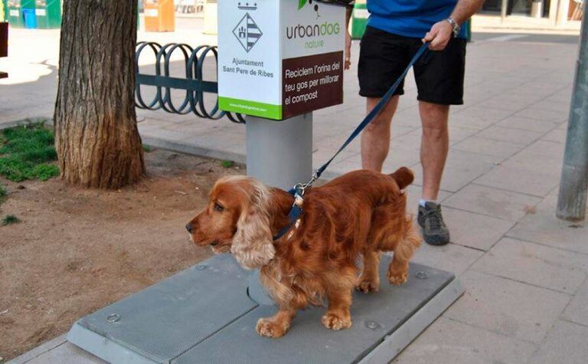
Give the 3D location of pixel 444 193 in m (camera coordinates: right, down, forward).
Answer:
(1.27, 0.10, 5.49)

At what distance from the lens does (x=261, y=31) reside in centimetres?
302

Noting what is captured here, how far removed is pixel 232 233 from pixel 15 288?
6.04ft

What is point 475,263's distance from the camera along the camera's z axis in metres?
4.15

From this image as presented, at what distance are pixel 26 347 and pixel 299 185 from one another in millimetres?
1621

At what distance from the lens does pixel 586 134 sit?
478 centimetres

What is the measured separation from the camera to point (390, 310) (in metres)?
3.35

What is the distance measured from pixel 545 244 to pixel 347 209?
2.10 m

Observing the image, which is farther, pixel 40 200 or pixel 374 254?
pixel 40 200

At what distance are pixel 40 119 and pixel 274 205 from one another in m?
6.14

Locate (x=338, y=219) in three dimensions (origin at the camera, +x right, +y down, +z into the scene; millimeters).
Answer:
(200, 171, 2951)

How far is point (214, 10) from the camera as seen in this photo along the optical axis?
20922 mm

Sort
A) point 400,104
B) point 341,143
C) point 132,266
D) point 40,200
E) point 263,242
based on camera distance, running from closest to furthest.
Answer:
point 263,242, point 132,266, point 40,200, point 341,143, point 400,104

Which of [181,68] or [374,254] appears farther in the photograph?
[181,68]

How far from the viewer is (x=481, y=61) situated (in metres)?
14.5

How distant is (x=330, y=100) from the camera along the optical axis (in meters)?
3.52

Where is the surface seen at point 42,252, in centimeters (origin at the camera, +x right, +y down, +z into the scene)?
(-167, 47, 431)

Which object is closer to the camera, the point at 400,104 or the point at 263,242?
the point at 263,242

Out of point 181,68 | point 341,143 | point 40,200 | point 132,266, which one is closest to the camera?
point 132,266

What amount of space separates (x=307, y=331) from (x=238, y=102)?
3.87ft

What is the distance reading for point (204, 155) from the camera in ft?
22.0

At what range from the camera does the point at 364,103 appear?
9625 millimetres

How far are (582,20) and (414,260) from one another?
2.21 metres
